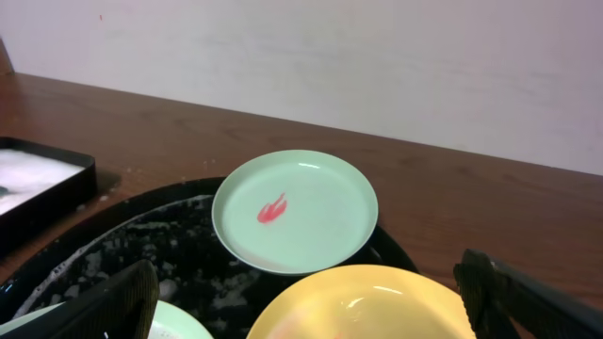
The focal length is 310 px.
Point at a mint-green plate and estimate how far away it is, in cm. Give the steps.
Position in the image: (296, 210)
Opposite edges: (212, 212), (377, 212)
Size in the image = 377 − 212 = 165 px
Actual size ≈ 18.2 cm
Distance = focal length × actual size ÷ size in the image = 310 × 18.2 ÷ 165 = 34.2 cm
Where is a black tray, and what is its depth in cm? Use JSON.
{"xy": [34, 215], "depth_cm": 32.0}
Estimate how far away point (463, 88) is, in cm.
53.4
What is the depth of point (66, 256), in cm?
29.4
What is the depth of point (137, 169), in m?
0.452
